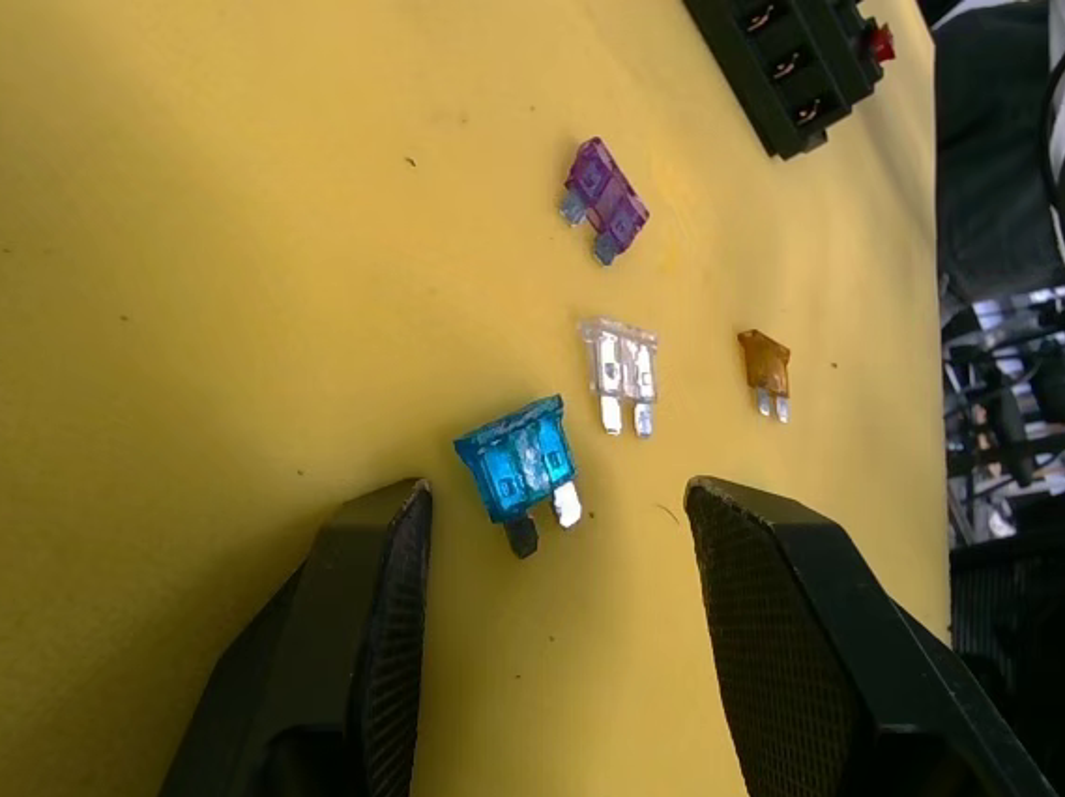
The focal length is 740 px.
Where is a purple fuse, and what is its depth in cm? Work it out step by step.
Pixel: (601, 197)
Endpoints: (573, 166), (632, 239)
Size in the image = √((632 − 573)² + (239 − 166)²) = 94 px
Actual size ≈ 1.8 cm
Depth = focal length × actual size ÷ size in the image = 740 × 1.8 ÷ 94 = 14.2 cm
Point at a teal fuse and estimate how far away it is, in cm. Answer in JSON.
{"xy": [519, 457], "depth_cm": 9.9}
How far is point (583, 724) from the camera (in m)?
0.105
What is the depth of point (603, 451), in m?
0.125
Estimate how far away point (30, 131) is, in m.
0.071
